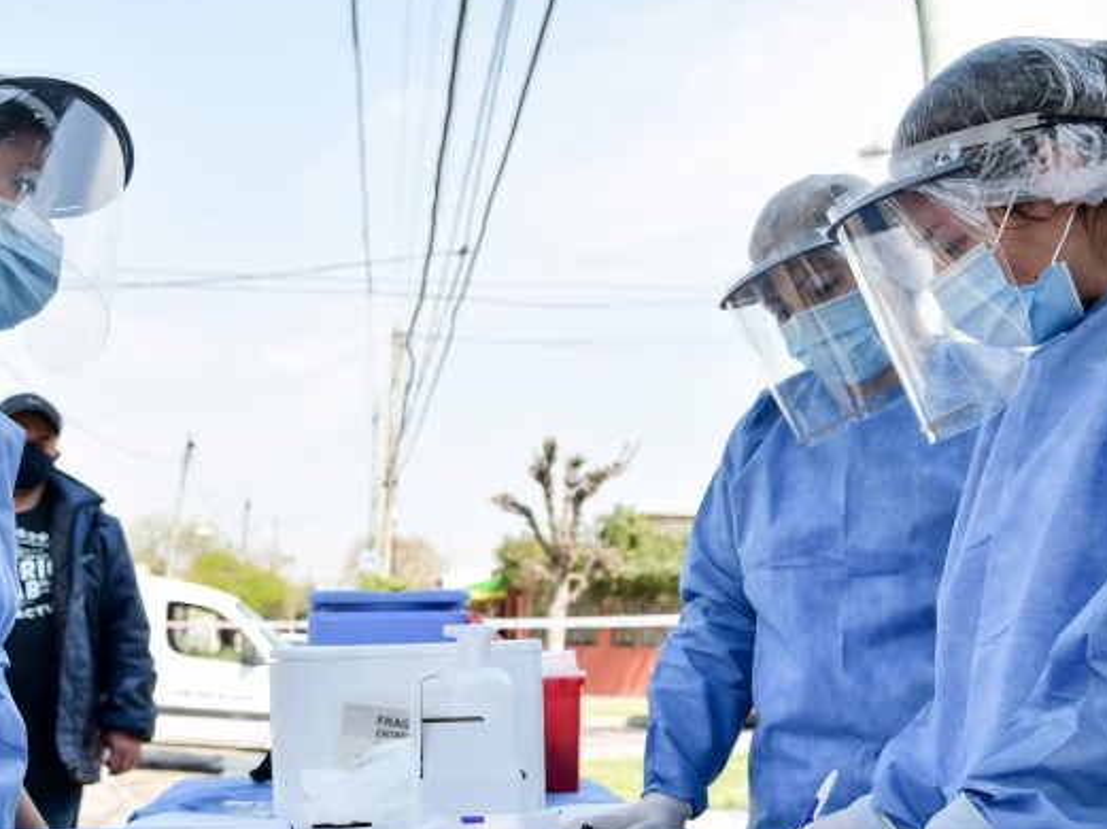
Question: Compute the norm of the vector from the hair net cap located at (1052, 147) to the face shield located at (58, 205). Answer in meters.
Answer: Approx. 0.81 m

